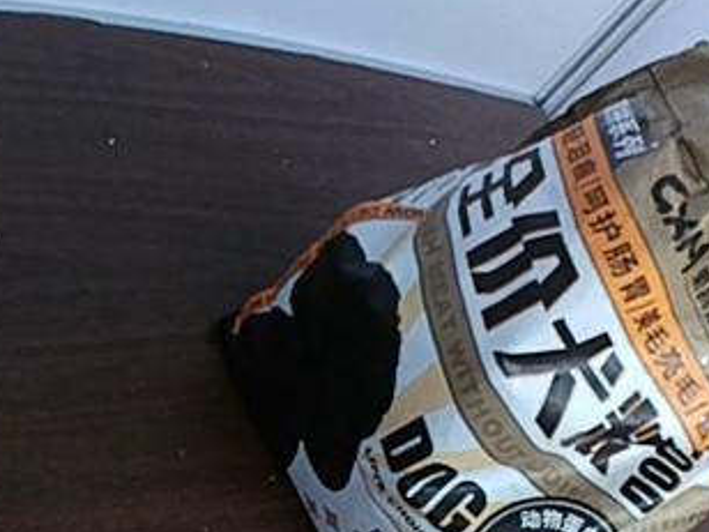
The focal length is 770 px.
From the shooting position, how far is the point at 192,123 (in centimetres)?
56.4

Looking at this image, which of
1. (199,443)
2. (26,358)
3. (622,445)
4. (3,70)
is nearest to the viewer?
(622,445)

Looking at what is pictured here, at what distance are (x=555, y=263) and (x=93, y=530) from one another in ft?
0.809

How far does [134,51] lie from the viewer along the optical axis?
0.577 metres

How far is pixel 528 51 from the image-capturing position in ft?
2.976

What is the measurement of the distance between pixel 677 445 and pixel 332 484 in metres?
0.162

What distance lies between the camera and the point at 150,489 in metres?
0.375

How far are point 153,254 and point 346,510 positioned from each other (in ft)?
0.682

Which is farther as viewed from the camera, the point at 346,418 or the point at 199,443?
the point at 199,443

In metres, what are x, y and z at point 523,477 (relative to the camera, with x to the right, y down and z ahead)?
(0.067, 0.081, 0.291)

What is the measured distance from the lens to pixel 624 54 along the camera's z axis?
93.4cm

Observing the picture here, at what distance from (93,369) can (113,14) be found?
334 millimetres

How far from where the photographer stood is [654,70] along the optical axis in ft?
0.952

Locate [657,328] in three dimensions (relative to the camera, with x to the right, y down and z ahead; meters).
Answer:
(0.111, 0.021, 0.270)

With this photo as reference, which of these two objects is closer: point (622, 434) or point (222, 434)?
point (622, 434)

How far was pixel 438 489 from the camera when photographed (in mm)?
301

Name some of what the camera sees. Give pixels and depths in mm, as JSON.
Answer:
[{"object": "open kraft-brown food bag", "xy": [555, 376], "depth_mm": 276}]

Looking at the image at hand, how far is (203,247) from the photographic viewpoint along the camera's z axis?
49.6 centimetres
